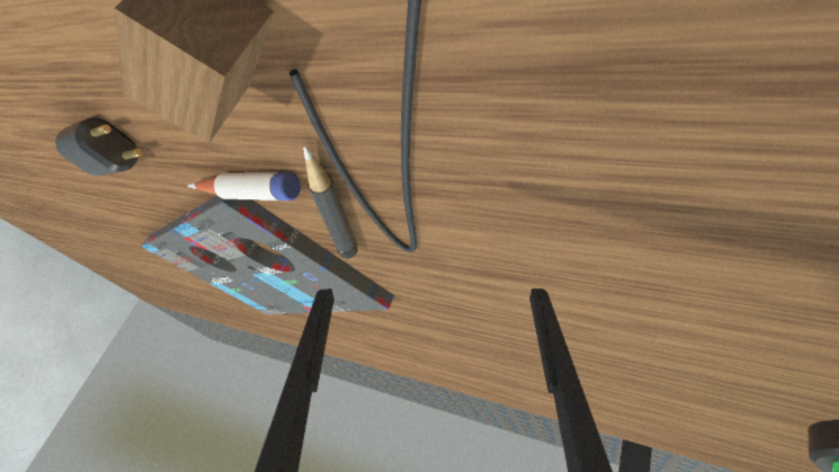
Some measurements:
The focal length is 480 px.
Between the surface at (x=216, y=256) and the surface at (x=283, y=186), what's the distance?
~8.5 inches.
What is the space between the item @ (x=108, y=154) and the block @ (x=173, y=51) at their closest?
~3.8 inches.
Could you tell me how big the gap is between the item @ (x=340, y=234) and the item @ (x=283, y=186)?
~0.4 inches.
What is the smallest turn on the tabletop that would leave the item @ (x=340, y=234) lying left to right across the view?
~86 degrees.
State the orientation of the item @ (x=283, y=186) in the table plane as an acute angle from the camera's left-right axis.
~25 degrees.
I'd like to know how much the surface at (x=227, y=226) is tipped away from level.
~0 degrees.
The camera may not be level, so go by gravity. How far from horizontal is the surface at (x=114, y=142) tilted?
~89 degrees.
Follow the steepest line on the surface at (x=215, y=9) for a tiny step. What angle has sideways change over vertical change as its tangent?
~0 degrees.
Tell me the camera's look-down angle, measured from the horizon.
~26 degrees.
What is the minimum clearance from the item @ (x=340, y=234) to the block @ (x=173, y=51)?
~1.3 inches.
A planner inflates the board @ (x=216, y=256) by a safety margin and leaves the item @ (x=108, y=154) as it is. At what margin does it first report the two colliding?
~1.9 inches.
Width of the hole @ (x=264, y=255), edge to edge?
~1.9 inches.
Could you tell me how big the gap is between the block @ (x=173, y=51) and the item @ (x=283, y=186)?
~2.2 inches.
